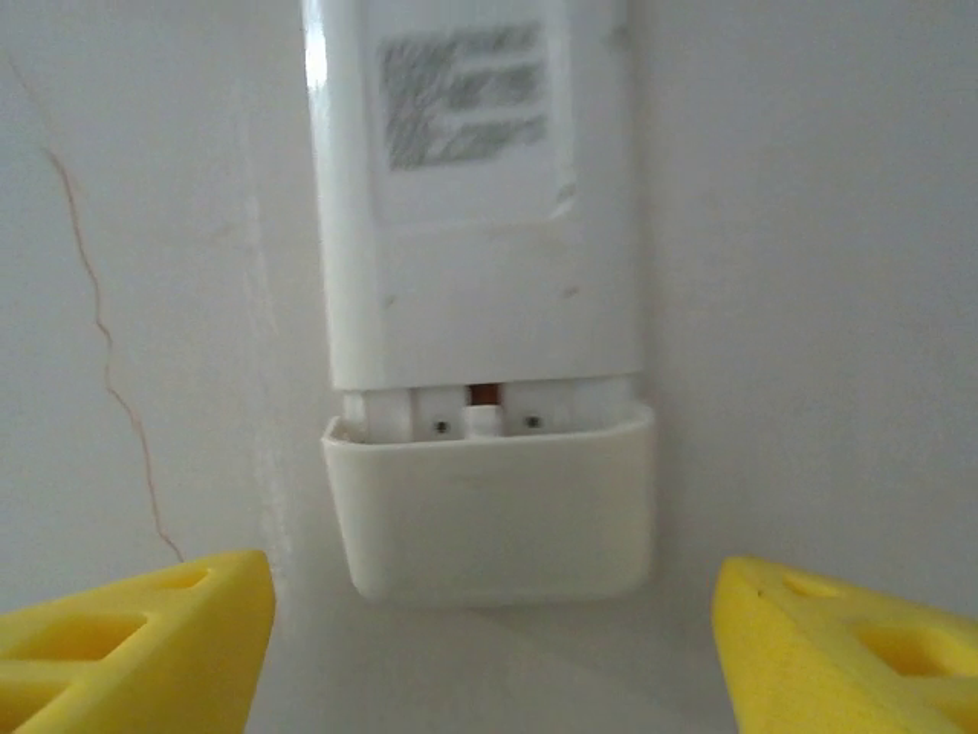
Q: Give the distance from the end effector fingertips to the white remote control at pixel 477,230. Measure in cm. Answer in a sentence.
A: The gap between the jaw tips and the white remote control at pixel 477,230 is about 5.5 centimeters.
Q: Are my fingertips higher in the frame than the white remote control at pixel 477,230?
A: No.
